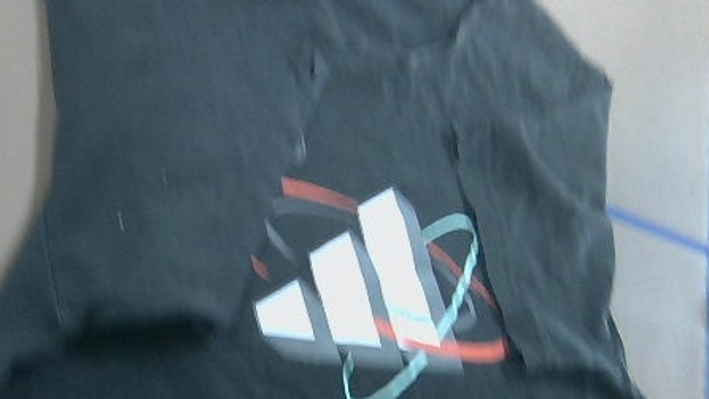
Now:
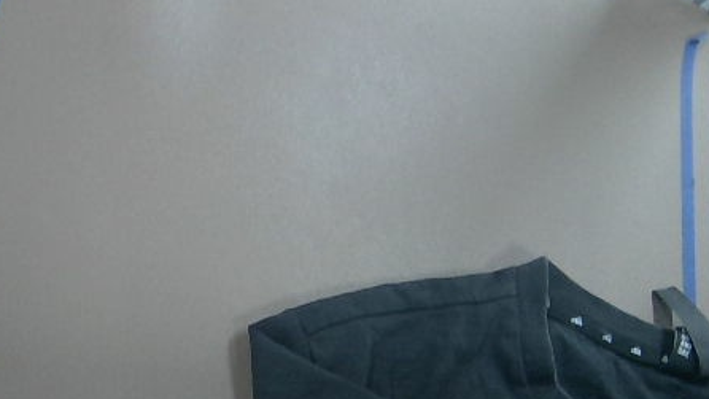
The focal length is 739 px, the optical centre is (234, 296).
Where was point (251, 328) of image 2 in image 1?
out of view
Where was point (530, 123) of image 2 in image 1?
out of view
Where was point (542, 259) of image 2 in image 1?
out of view
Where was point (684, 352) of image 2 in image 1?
out of view
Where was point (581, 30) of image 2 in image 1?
out of view
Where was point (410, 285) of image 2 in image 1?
out of view
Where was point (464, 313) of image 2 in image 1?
out of view
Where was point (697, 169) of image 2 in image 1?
out of view
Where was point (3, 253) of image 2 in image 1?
out of view
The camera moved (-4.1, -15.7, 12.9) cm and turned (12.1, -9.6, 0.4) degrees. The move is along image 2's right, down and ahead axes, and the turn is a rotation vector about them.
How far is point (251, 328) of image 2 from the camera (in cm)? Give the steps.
Same point in image 1: out of view, so can't triangulate
Depth ≈ 31.3 cm
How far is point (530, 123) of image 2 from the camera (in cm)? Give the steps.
Same point in image 1: out of view, so can't triangulate
Depth ≈ 40.7 cm
